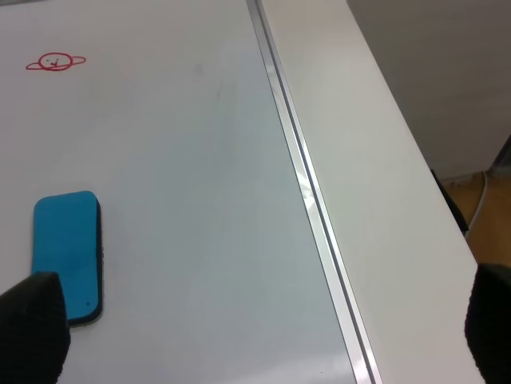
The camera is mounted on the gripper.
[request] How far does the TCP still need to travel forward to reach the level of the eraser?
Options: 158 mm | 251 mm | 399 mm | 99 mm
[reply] 251 mm
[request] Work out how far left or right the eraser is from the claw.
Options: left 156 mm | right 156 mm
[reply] left 156 mm
